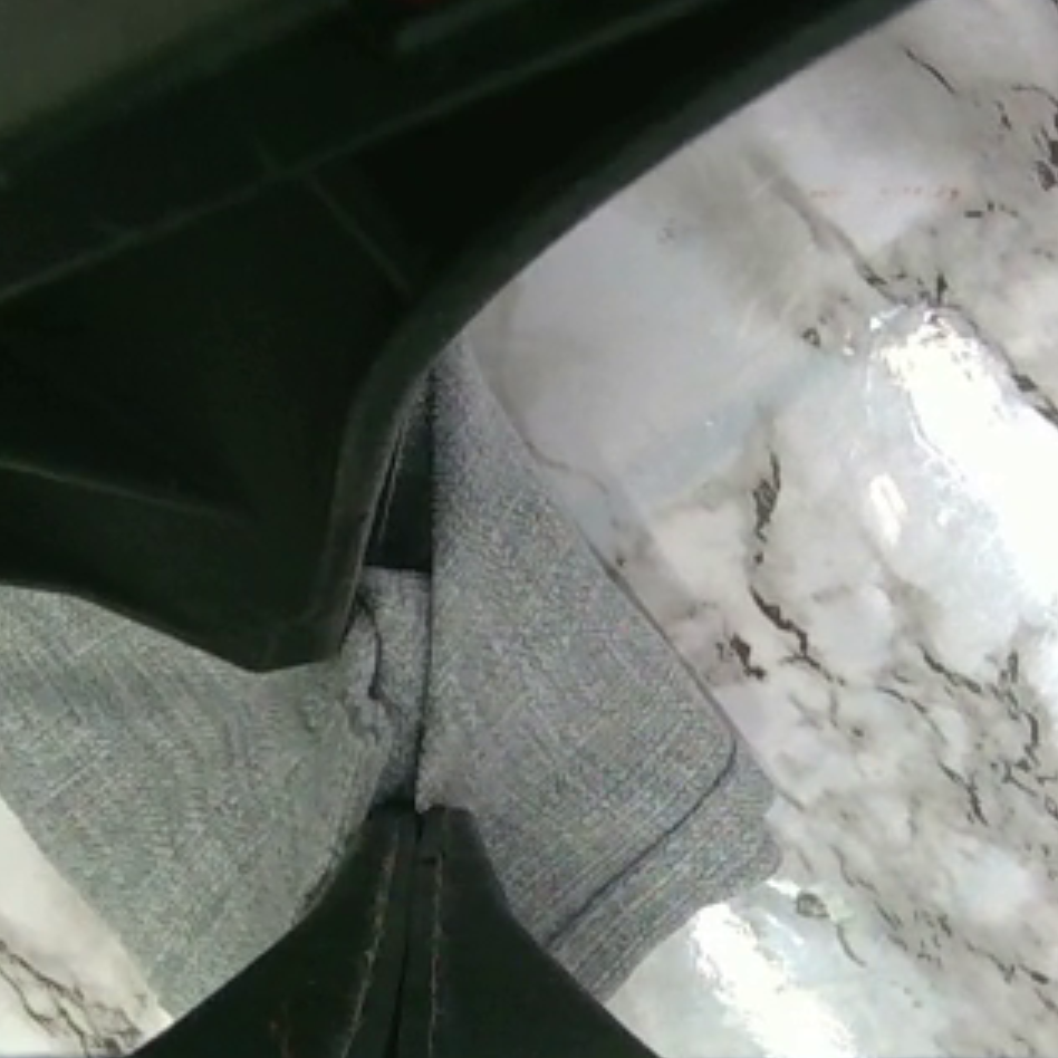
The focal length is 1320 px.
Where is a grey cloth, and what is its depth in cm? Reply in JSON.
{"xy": [503, 691], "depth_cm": 15.2}
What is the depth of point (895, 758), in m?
0.173
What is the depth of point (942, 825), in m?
0.175
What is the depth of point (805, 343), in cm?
15.9
